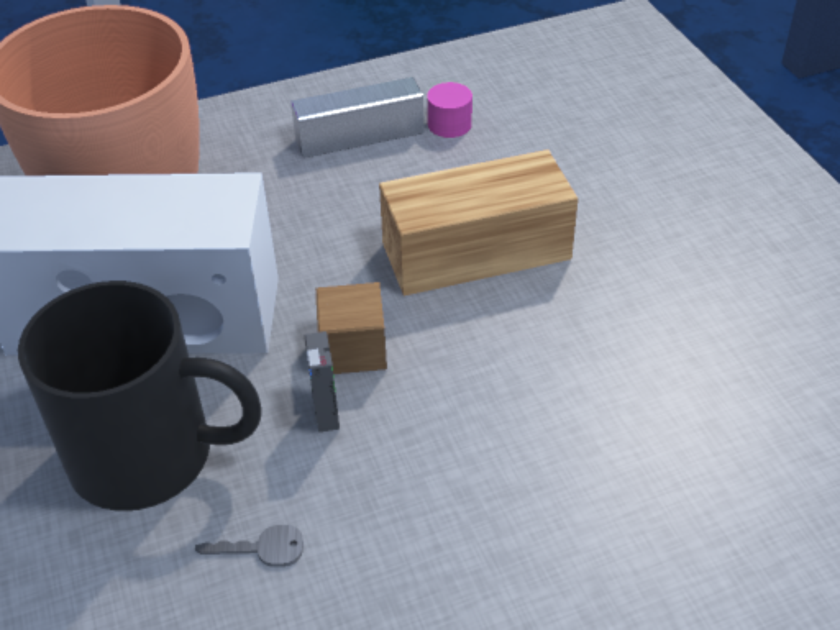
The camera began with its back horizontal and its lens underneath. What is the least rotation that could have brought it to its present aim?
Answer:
44 deg
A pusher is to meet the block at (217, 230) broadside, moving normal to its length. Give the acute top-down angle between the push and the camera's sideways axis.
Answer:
88 deg
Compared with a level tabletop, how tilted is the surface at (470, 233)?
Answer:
90 deg
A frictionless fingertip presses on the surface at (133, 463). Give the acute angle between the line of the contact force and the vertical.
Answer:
90 deg
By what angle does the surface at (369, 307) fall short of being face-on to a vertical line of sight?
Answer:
0 deg
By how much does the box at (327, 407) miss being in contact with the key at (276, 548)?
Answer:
6.3 cm
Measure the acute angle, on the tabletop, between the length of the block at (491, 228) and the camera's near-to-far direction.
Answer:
75 deg
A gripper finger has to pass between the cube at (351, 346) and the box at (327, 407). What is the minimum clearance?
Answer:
1.5 cm
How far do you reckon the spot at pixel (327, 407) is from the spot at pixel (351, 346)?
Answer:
4.4 cm
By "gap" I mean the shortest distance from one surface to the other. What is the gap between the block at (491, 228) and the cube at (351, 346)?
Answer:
2.7 cm
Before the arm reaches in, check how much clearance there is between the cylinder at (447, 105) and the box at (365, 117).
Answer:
0.5 cm
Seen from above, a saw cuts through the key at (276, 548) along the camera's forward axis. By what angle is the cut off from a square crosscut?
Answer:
1 deg
